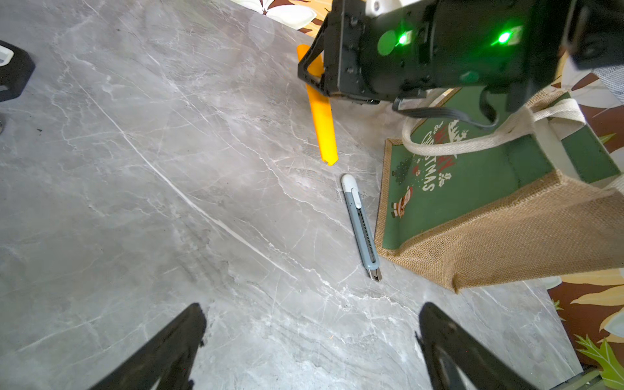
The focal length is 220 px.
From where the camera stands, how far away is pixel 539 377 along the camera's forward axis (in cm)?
39.9

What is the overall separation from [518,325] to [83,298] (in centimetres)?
67.4

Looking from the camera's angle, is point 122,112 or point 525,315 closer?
point 122,112

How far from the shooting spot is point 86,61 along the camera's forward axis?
0.904ft

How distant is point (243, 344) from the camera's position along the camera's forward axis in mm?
231

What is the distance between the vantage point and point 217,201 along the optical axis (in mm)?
277

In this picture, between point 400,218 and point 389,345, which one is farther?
point 400,218

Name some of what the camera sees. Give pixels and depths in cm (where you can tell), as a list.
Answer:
- white rope handle (449, 148)
- pouch (456, 202): 25.9 cm
- art knife (322, 124): 23.9 cm

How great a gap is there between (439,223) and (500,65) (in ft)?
0.622

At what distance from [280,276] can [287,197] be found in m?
0.103

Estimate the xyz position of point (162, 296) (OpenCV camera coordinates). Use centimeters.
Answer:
(-14.8, 9.7, 21.7)

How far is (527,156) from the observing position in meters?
0.197

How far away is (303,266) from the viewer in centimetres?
29.1

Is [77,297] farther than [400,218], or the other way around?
[400,218]

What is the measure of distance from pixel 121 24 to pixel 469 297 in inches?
27.71

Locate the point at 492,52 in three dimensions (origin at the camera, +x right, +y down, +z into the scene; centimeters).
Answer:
(10.1, -7.3, 12.0)

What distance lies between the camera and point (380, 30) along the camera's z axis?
0.548 ft

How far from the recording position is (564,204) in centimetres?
20.2
